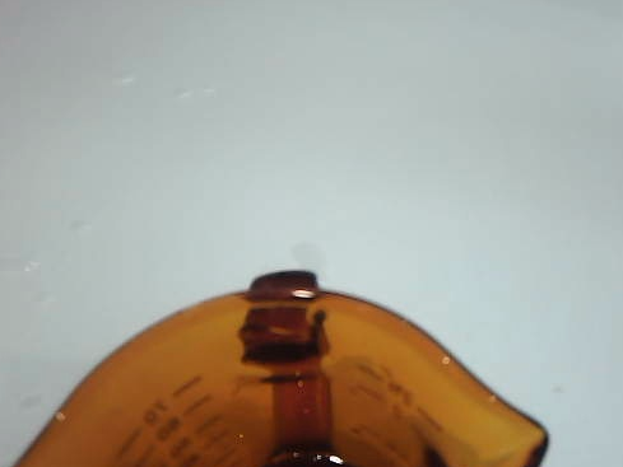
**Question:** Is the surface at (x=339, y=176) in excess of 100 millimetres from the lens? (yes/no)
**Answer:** Yes

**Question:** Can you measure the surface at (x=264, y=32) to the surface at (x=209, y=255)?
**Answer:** 146 millimetres

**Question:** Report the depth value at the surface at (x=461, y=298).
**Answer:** 161 millimetres

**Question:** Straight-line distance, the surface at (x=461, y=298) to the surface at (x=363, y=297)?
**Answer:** 28 millimetres

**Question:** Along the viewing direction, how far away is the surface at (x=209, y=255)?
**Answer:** 185 millimetres

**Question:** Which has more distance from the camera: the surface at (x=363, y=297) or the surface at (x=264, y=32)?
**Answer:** The surface at (x=264, y=32)

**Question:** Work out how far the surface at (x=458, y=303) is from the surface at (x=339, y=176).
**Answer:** 68 millimetres

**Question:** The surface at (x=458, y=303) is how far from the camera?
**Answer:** 159 millimetres

